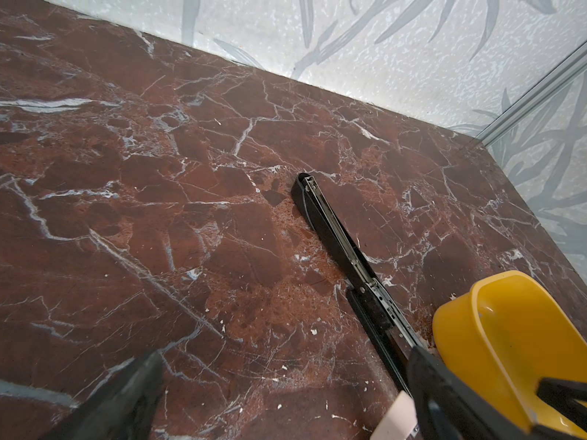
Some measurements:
Q1. which way to nudge the arm for the yellow bin @ <507, 338>, left or right
A1. right

Q2. How far is the yellow bin @ <507, 338> beyond where the jaws currently end, along the gripper axis?
A2. 6.3 inches

